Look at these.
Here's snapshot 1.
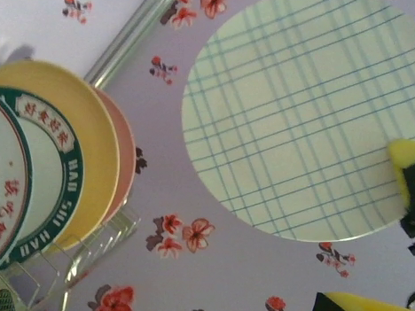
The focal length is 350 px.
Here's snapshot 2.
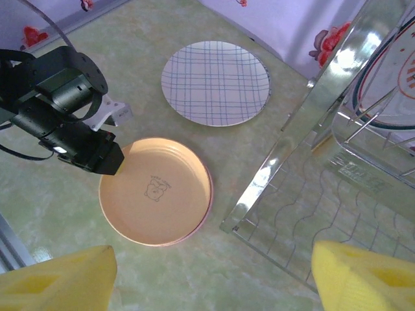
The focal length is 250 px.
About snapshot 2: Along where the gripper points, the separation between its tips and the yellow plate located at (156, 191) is 35.3 cm.
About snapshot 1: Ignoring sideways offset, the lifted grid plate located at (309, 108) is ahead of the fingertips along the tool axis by 26.6 cm.
